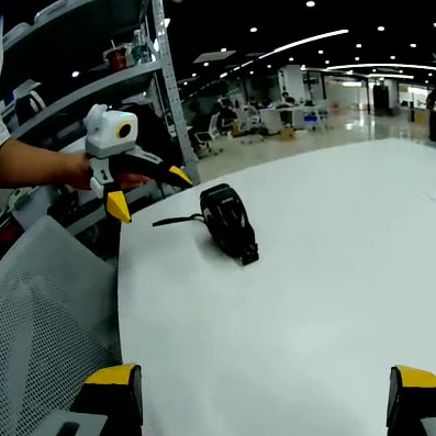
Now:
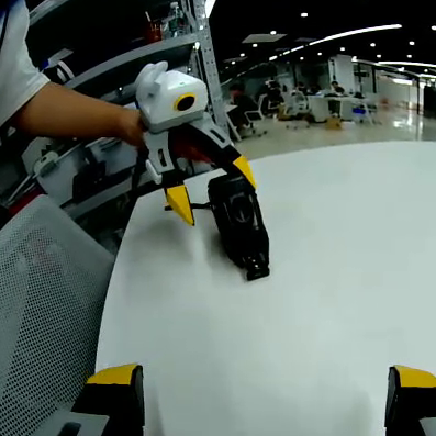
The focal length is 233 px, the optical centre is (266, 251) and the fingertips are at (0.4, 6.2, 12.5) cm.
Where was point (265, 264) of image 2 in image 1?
[255, 251]
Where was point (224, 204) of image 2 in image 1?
[218, 208]
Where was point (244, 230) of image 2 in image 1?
[234, 227]
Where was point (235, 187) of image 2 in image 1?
[225, 194]
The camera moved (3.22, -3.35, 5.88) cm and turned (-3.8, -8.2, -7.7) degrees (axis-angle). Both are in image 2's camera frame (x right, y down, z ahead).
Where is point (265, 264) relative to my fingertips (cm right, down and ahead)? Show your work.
Same point in image 1: (255, 251)
Lens distortion: small
Without the rotation = (255, 251) rotated by (3.8, 8.2, 7.7) degrees = (289, 236)
Disparity in y = 236 - 264 = -28 px
Pixels from centre = 236 - 251 = -15 px
Depth = (focal length × move down - pixels from centre × move ahead) / disparity = (233 × (-3.35) - (-15) × 5.88) / (-28) = (-780.55 - (-88.2)) / (-28) = -692.35 / (-28) = 24.7 cm
Right of the camera = (x - centre x) × depth / focal length = (265 - 266) × 24.7 / 233 = -0.1 cm
Down from the camera = (y - centre y) × depth / focal length = (264 - 251) × 24.7 / 233 = 1.4 cm
From the fingertips = (right, down, depth) - fingertips = (-0.1, 1.4, 24.7) - (0.4, 6.2, 12.5) = (-0.5, -4.8, 12.2) cm
Between the fingers? no
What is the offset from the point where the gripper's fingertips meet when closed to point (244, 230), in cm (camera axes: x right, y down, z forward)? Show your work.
Same point in image 1: (234, 227)
Lens distortion: small
Without the rotation = (234, 227) rotated by (3.8, 8.2, 7.7) degrees = (272, 210)
Disparity in x = 272 - 244 = 28 px
Pixels from centre = 272 - 266 = 6 px
Depth = (focal length × move right - pixels from centre × move ahead) / disparity = (233 × 3.22 - 6 × 5.88) / 28 = (750.26 - 35.28) / 28 = 714.98 / 28 = 25.5 cm
Right of the camera = (x - centre x) × depth / focal length = (244 - 266) × 25.5 / 233 = -2.4 cm
Down from the camera = (y - centre y) × depth / focal length = (230 - 251) × 25.5 / 233 = -2.3 cm
From the fingertips = (right, down, depth) - fingertips = (-2.4, -2.3, 25.5) - (0.4, 6.2, 12.5) = (-2.8, -8.5, 13.0) cm
Between the fingers? no
